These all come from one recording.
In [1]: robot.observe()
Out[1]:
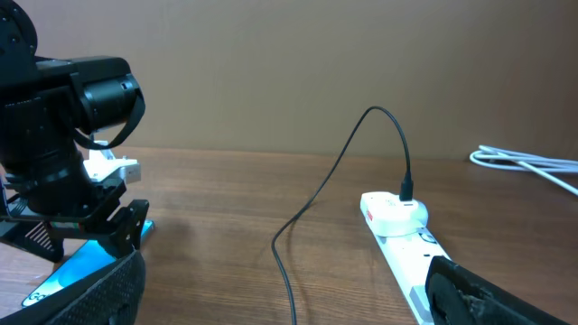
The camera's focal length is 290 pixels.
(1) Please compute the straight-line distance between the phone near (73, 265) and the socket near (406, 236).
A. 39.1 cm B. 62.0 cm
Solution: A
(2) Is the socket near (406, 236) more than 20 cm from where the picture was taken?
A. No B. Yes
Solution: B
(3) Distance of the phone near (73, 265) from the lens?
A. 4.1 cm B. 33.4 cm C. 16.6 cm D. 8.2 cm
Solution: B
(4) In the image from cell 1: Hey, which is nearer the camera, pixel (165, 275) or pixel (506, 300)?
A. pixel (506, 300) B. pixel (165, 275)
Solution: A
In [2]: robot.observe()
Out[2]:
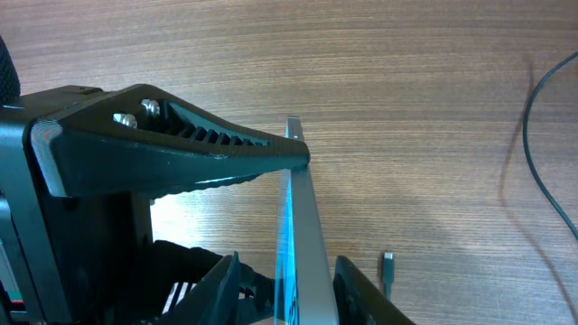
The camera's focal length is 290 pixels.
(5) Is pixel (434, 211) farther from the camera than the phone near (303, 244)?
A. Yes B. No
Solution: A
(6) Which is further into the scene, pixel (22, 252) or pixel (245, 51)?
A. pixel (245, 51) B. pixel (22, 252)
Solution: A
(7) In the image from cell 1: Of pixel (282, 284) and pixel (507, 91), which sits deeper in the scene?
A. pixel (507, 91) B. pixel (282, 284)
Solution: A
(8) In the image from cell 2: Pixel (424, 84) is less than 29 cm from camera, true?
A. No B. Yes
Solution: A
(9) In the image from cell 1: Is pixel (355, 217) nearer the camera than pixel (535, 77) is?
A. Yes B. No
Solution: A
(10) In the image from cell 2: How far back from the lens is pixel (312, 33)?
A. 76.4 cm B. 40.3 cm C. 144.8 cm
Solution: B
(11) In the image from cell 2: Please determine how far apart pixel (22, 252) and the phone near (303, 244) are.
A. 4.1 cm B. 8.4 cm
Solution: B
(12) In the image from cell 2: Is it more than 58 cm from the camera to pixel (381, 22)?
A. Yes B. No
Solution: B
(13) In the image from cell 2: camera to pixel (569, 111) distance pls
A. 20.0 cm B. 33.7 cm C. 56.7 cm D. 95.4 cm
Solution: B
